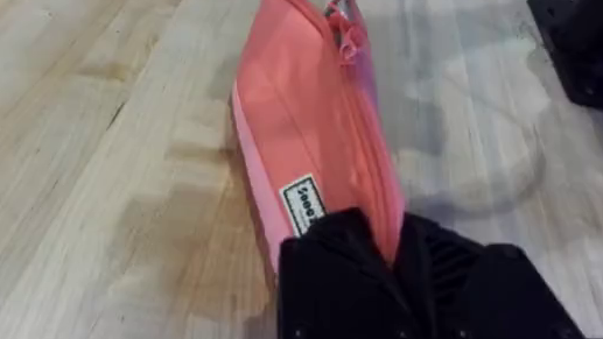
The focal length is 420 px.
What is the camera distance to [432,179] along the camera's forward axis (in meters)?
0.324

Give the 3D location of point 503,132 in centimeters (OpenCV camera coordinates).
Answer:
(17.1, -3.1, 37.6)

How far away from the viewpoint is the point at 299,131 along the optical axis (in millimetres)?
226

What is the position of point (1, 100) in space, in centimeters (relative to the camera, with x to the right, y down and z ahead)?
(-21.3, -4.9, 29.0)

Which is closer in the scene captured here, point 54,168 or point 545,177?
point 54,168

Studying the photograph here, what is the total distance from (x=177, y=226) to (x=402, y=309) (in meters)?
0.175

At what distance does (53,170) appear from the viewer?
26.2cm

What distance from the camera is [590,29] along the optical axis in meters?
0.454

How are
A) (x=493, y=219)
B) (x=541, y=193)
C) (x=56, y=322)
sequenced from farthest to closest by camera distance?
(x=541, y=193) → (x=493, y=219) → (x=56, y=322)

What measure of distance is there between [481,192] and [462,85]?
0.419ft

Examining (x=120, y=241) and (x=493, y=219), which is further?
(x=493, y=219)

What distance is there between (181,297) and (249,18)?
0.286 meters

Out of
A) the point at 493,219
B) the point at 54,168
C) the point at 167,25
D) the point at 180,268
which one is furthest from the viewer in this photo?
the point at 167,25

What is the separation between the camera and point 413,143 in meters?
0.346

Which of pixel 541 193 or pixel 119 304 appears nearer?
pixel 119 304

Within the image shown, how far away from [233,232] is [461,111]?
236mm

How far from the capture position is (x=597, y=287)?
0.954ft

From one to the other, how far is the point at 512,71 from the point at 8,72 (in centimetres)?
44.8

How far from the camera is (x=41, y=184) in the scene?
25.4 cm

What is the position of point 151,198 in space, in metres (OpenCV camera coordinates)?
(-0.096, 0.019, 0.264)

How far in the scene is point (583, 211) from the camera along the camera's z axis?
33.4 centimetres

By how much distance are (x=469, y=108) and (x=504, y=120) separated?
0.102 feet

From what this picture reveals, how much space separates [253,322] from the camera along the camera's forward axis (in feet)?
0.747
